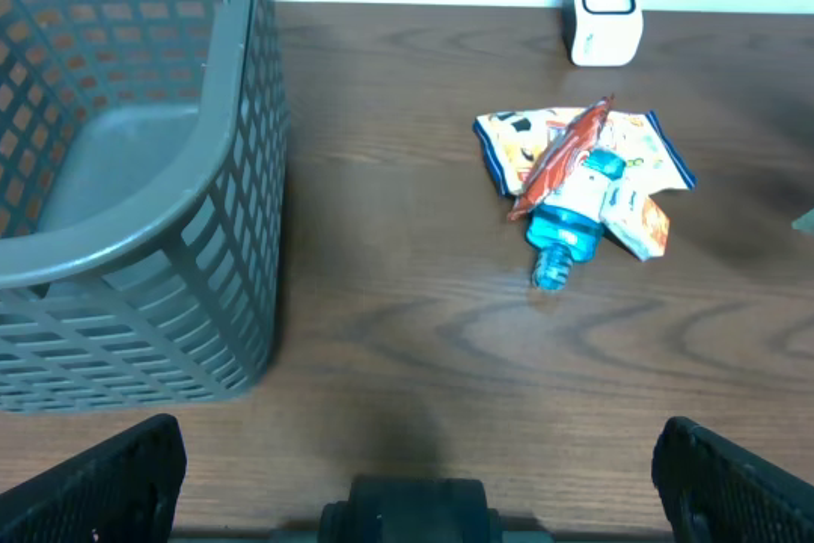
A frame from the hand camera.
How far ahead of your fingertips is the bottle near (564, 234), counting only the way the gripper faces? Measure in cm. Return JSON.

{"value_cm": 37.0}

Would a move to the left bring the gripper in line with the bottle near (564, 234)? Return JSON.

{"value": false}

